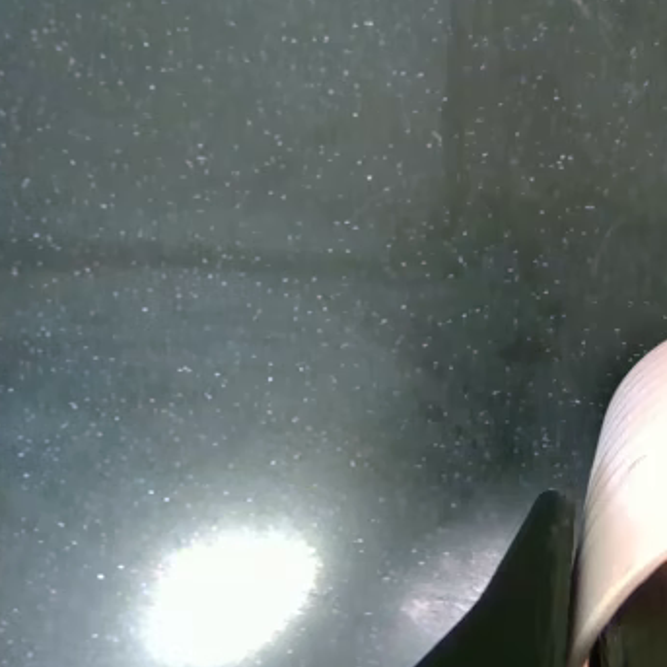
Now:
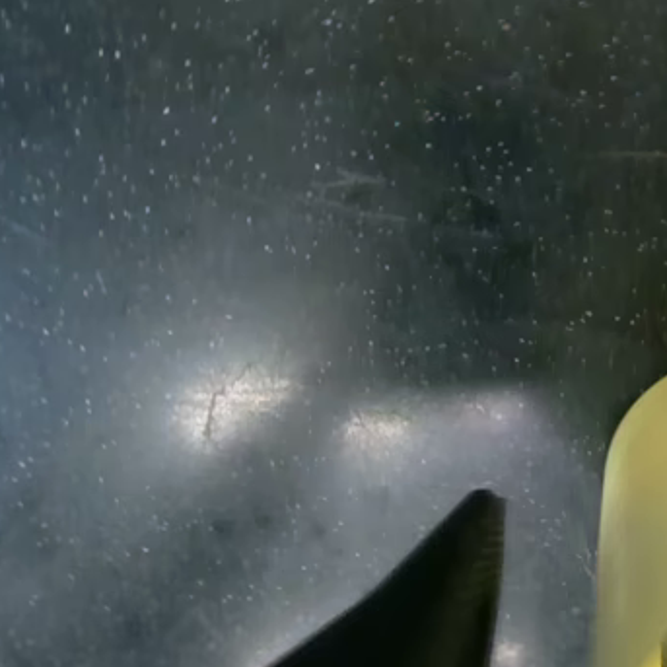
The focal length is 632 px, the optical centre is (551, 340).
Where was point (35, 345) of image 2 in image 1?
out of view
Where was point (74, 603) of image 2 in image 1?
out of view
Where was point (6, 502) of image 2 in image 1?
out of view
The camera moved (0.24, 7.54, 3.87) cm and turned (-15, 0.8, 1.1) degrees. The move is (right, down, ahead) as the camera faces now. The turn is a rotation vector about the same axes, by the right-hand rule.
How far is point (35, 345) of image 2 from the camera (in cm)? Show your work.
Same point in image 1: out of view, so can't triangulate
Depth ≈ 11.9 cm
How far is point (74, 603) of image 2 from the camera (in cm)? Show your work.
Same point in image 1: out of view, so can't triangulate
Depth ≈ 13.3 cm
